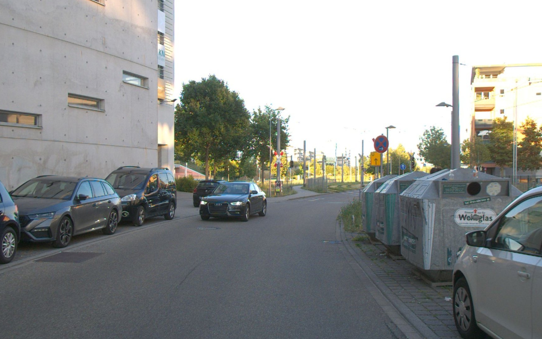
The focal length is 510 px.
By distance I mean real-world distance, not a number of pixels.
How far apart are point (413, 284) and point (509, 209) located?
10.5 ft

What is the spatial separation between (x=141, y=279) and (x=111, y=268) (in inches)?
48.5

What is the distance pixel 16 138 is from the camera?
19163 mm

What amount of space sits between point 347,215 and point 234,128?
32.7 m

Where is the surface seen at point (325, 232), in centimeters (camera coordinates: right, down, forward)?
(165, 180, 1534)

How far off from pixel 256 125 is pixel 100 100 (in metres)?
41.0

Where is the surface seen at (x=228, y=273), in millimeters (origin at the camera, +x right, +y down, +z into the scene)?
(-680, 1594, 8148)

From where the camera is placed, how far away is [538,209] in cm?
381

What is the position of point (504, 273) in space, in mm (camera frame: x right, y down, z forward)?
(1824, 774, 3984)

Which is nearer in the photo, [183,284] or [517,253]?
[517,253]

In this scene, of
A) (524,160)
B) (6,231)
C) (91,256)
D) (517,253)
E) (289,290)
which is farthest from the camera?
(524,160)

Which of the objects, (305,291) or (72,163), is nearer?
(305,291)

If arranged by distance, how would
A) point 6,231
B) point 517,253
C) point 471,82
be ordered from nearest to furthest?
point 517,253 < point 6,231 < point 471,82

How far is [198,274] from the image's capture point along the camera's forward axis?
26.1 feet

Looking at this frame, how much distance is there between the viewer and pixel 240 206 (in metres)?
18.7

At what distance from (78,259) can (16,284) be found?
7.41 feet

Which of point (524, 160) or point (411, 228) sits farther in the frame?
point (524, 160)

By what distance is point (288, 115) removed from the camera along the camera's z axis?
6420 centimetres

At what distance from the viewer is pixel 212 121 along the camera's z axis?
158ft

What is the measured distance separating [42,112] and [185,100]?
30.3 metres

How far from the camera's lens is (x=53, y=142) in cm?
2051

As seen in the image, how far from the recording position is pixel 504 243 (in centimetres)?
389

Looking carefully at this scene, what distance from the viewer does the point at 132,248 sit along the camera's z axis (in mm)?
10884
